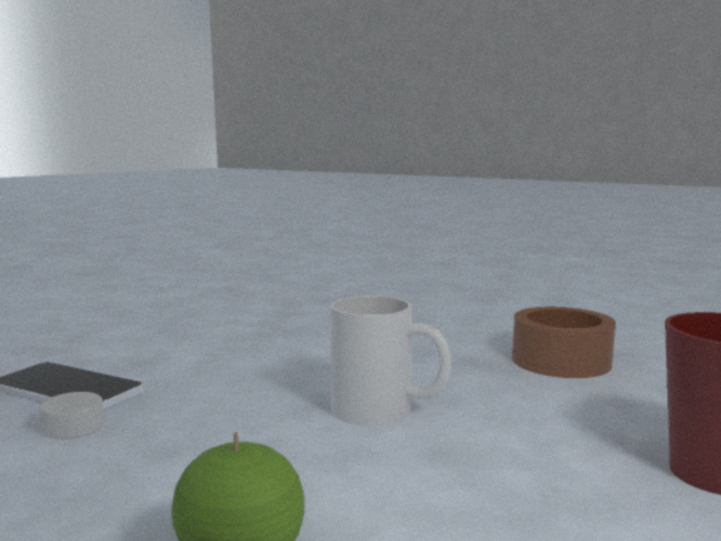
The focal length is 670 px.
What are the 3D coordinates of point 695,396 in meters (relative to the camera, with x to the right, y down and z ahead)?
(0.219, 0.083, 0.440)

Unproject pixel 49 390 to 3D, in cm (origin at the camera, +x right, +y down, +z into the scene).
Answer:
(-28.8, 11.1, 60.6)

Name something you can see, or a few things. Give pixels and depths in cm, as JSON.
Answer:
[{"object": "cylinder", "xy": [71, 415], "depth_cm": 52.1}, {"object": "phone", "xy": [65, 380], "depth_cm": 63.2}]

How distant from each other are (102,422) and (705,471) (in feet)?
1.499

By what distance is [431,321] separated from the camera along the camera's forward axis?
34.34 inches

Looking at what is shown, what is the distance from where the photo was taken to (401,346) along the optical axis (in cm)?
54.8

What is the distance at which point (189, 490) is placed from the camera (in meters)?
0.341

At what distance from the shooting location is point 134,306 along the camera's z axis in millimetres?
952

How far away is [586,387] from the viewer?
63.9 cm

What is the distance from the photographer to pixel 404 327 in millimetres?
549

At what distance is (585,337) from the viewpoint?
2.151 ft

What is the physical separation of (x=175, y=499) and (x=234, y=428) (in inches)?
7.73

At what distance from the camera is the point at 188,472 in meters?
0.352
